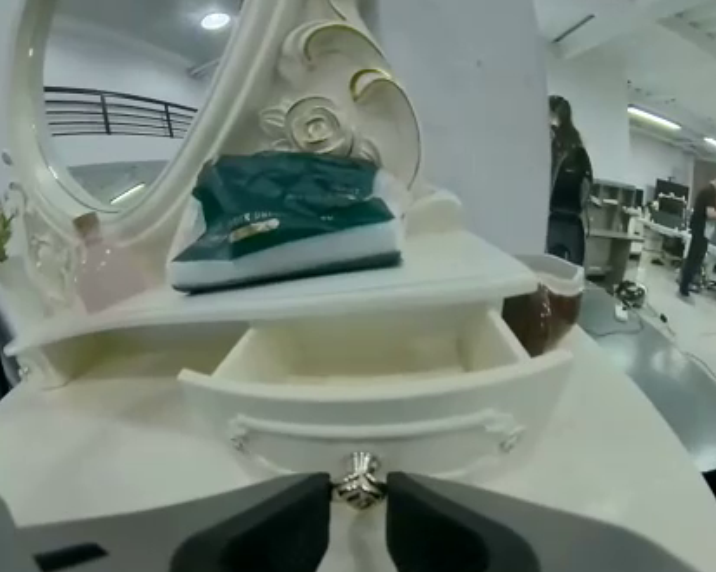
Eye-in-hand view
In this image, the depth of the surface at (302, 238) is roughly 145mm.
In this image, the depth of the surface at (550, 477) is roughly 96mm.
In this image, the depth of the surface at (352, 186) is roughly 187mm.
In this image, the depth of the surface at (321, 205) is roughly 159mm.
In this image, the depth of the surface at (358, 236) is roughly 147mm.
In this image, the depth of the surface at (219, 177) is roughly 165mm.
